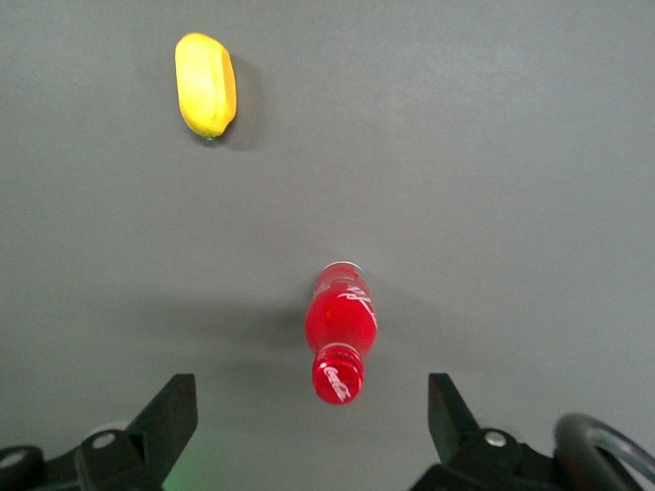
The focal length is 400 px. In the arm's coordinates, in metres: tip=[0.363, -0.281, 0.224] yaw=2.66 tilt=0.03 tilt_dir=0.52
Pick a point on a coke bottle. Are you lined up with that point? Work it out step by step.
Coke bottle: at (340, 322)
Where the gripper would land: (322, 291)
Error right in the image ~ 0.012 m
Error up in the image ~ -0.011 m
Image right, in the arm's axes = (cos(yaw), sin(yaw)) = (cos(2.66), sin(2.66)) = (-0.886, 0.463)
Image up, in the arm's axes = (-sin(yaw), cos(yaw)) = (-0.463, -0.886)
Move = error right * image right + error up * image up = 0.012 * (-0.886, 0.463) + (-0.011) * (-0.463, -0.886) = (-0.006, 0.015) m
New position = tip + move = (0.363, -0.281) + (-0.006, 0.015) = (0.357, -0.266) m
Distance to move = sqrt((-0.006)**2 + 0.015**2) = 0.016 m
Lined up (within 0.02 m)? 0.016 < 0.02, so yes
